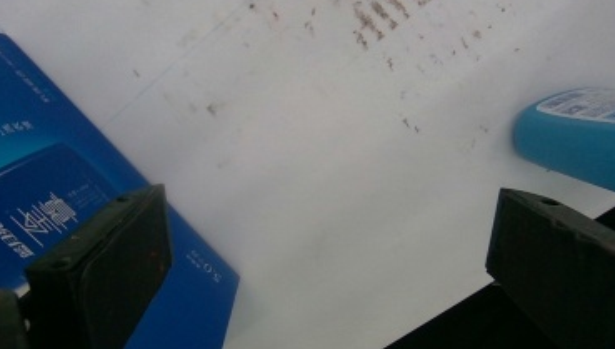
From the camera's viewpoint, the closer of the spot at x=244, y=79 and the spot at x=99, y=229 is the spot at x=99, y=229.
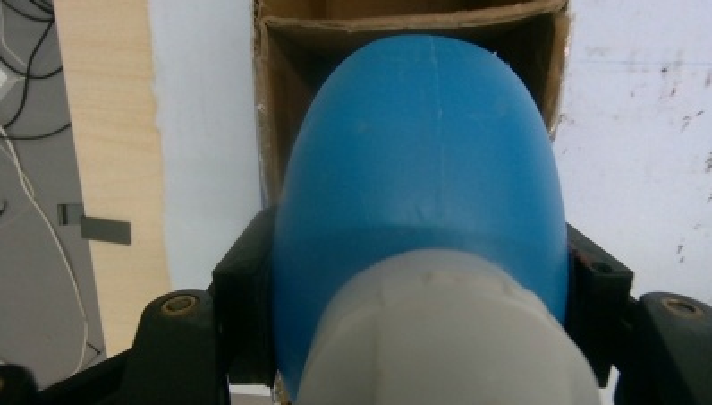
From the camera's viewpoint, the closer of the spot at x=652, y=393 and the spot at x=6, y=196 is the spot at x=652, y=393.
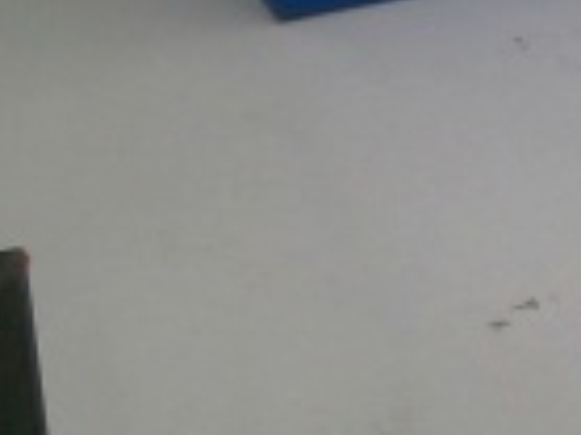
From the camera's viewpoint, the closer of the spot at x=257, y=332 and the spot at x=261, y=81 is the spot at x=257, y=332.
